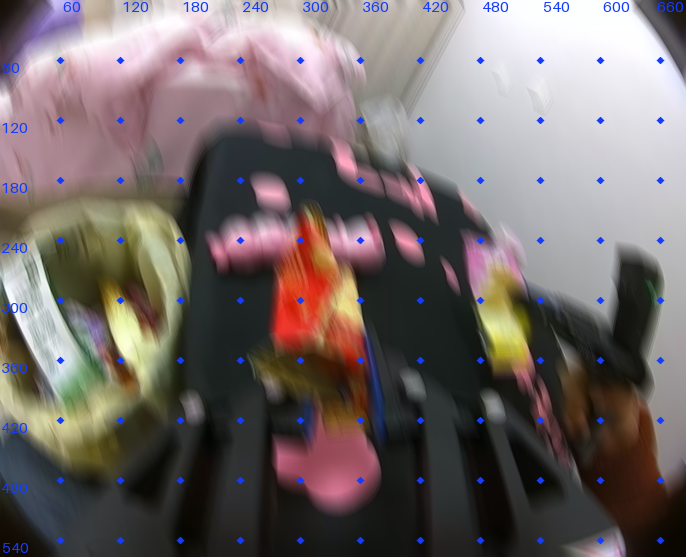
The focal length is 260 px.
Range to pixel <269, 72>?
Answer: It's roughly 13.3 in from the lens.
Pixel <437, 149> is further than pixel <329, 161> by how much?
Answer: Pixel <437, 149> sits 40.5 in further back.
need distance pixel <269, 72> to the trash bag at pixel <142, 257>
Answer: About 14.5 in.
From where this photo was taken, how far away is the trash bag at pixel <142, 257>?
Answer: I'd say 7.1 in.
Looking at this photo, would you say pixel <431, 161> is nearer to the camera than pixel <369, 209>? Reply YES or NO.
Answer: NO
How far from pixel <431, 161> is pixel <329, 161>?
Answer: Roughly 52.4 in in a straight line.
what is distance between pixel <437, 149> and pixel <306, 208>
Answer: About 57.3 in, straight-line.
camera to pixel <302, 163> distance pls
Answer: About 12.8 in.
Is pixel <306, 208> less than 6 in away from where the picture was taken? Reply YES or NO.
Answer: NO
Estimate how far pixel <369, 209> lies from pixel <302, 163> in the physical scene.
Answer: Close to 4.3 in.
